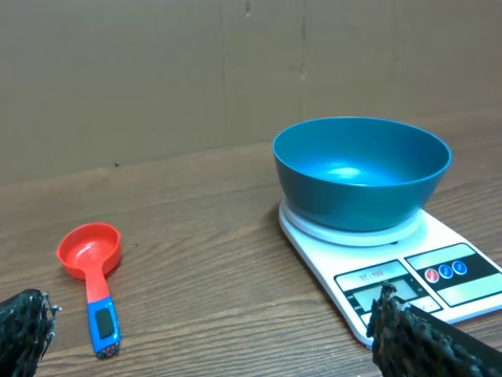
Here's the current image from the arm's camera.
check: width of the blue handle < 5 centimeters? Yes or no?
yes
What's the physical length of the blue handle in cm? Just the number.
5
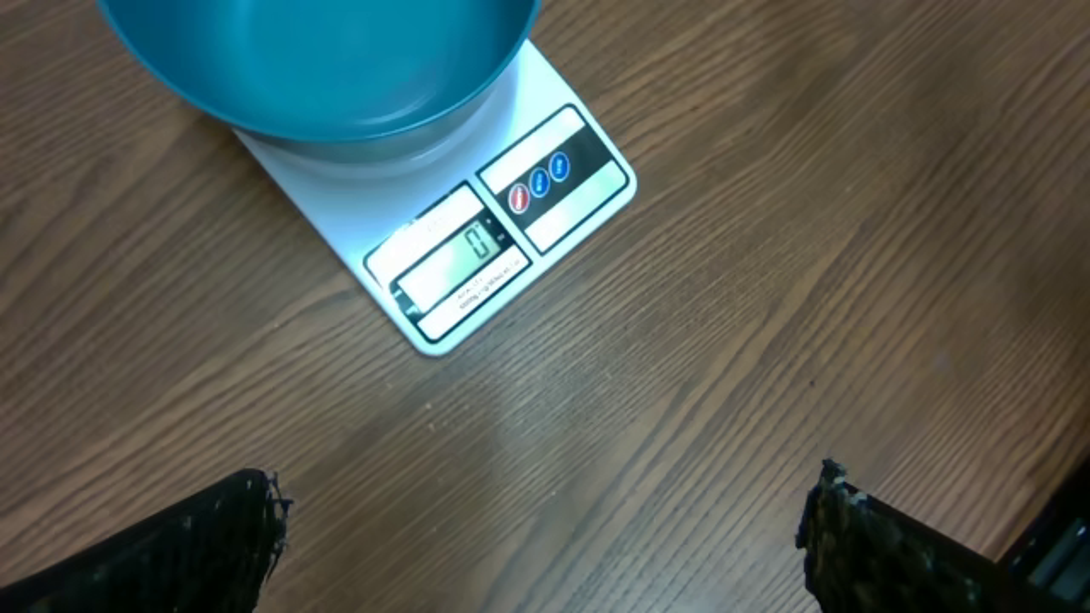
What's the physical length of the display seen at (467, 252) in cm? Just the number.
5
